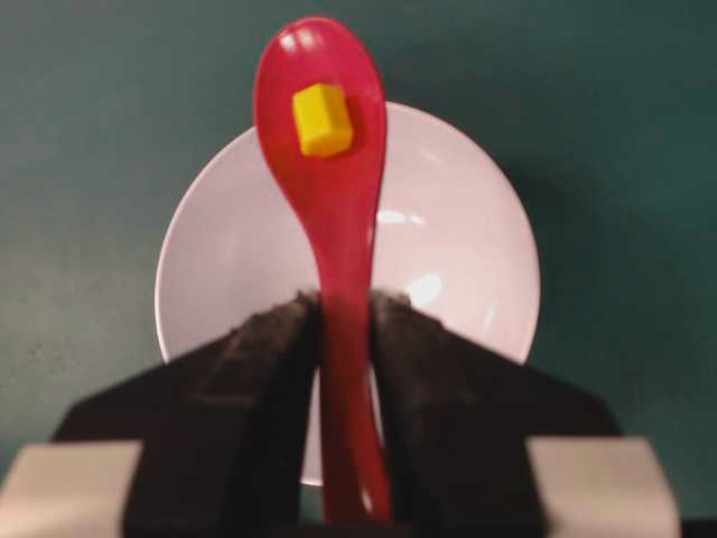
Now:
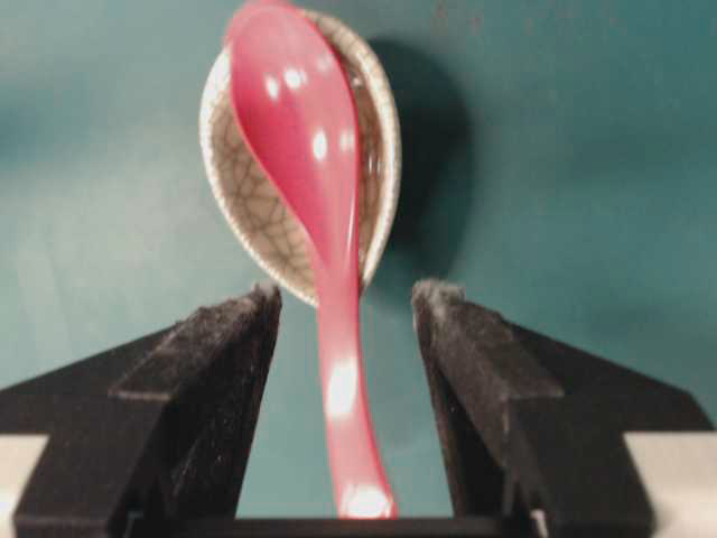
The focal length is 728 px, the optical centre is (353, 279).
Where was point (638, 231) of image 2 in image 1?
out of view
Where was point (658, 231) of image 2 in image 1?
out of view
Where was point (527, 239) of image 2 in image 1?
out of view
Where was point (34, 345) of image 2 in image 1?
out of view
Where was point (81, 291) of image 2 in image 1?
out of view
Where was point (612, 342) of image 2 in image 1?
out of view
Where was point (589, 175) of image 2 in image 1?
out of view
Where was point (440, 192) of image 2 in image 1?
out of view
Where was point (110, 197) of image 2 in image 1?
out of view
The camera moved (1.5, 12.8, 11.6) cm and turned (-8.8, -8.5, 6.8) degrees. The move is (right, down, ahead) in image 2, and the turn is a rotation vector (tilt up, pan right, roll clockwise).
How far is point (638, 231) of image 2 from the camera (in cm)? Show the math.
In image 1: out of view, so can't triangulate
Depth: about 20.9 cm
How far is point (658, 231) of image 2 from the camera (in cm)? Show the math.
In image 1: out of view, so can't triangulate
Depth: about 20.7 cm
